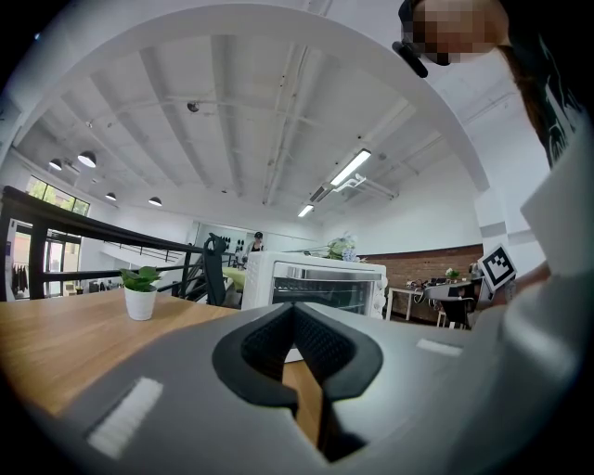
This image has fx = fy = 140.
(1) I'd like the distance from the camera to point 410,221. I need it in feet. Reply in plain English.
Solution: Point 410,221 is at a depth of 8.3 ft.
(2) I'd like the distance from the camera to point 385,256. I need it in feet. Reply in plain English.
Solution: Point 385,256 is at a depth of 10.2 ft.
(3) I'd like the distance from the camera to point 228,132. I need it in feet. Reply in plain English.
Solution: Point 228,132 is at a depth of 8.7 ft.
